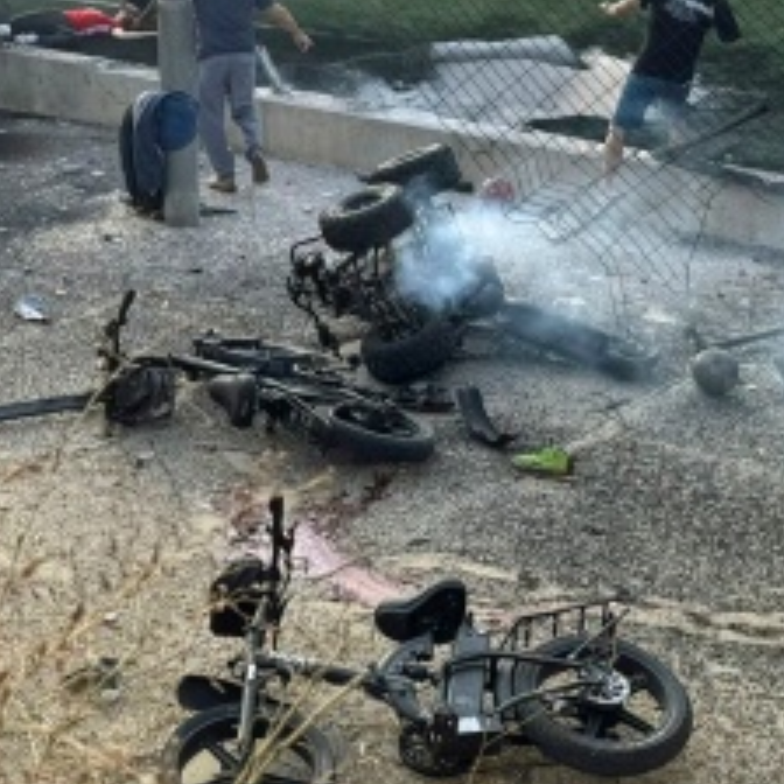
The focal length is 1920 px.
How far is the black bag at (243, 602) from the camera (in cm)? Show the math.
Opposite edges: (254, 557), (216, 636)
True size ≈ 25.6 cm
Size in pixels = sqrt((254 - 216)^2 + (636 - 557)^2) = 88 px
Depth = focal length * true size / size in pixels = 1920 * 25.6 / 88 = 558.5 cm
